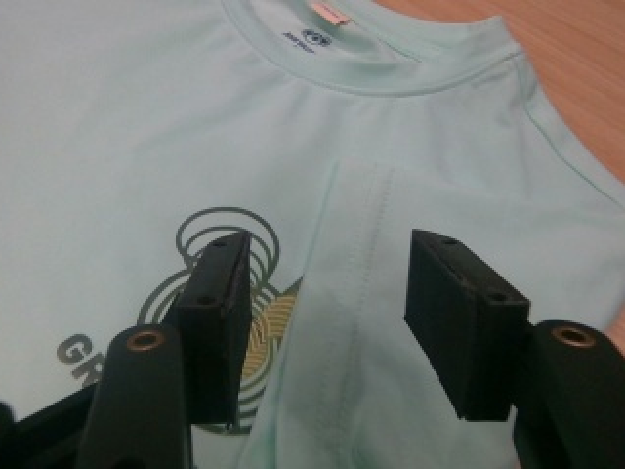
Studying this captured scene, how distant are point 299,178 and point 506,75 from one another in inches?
4.21

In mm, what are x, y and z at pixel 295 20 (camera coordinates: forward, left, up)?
(189, 8, 96)

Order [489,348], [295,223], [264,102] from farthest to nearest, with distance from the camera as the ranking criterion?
[264,102] → [295,223] → [489,348]

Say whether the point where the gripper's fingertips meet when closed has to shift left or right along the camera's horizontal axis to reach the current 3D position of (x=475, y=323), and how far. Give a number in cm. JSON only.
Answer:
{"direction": "right", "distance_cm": 2.4}

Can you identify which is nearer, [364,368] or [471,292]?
[471,292]

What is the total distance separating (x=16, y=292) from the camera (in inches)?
4.87

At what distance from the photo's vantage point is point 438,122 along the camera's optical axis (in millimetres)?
169

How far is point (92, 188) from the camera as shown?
0.466 ft

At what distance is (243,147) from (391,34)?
0.091 m

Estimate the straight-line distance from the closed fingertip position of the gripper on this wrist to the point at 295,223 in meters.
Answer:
0.033

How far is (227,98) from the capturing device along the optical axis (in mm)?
165

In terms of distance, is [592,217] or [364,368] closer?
[364,368]

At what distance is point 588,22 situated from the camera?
0.691 feet

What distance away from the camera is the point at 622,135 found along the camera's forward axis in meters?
0.178

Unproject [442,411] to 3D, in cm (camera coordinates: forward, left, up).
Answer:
(11.6, -3.5, -4.8)

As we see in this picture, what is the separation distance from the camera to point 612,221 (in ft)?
0.498

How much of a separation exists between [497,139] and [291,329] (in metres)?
0.109

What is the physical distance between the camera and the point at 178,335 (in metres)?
0.067

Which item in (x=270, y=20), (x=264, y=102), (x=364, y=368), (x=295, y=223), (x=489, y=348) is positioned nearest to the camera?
(x=489, y=348)

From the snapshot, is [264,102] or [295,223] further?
[264,102]

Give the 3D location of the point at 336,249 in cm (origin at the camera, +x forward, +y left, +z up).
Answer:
(14.0, -0.8, -0.5)

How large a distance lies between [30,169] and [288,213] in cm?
9.2

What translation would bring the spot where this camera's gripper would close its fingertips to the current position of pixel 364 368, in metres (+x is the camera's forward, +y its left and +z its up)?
(0.010, -0.012, -0.032)

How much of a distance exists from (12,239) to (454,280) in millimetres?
134

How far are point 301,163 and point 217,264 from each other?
3.05 inches

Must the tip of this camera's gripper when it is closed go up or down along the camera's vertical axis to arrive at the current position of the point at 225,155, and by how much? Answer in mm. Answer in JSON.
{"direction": "up", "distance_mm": 35}

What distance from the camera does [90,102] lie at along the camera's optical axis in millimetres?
159
